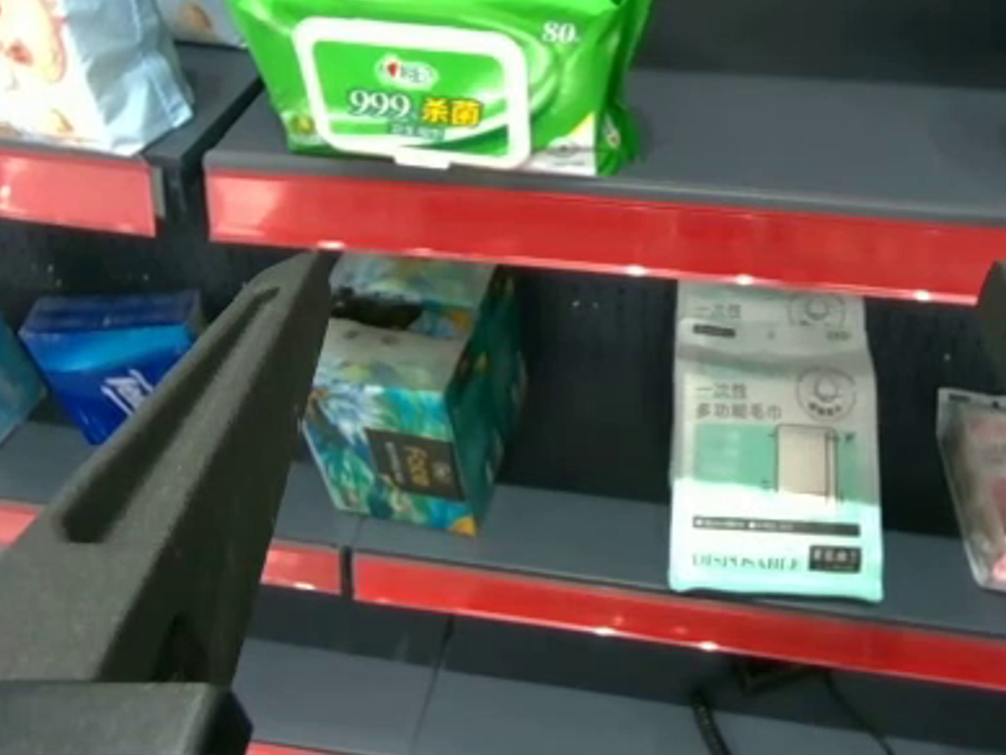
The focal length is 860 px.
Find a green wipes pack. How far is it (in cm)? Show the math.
Location: (438, 50)
Edges: (250, 43), (627, 63)
Apparent span = √((627 − 250)² + (63 − 43)²) = 378 px
Real span ≈ 18.1 cm
Depth = focal length × real span ÷ apparent span = 860 × 18.1 ÷ 378 = 41.2 cm
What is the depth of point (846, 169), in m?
0.451
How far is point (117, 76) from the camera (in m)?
0.439
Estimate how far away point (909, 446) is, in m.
0.796
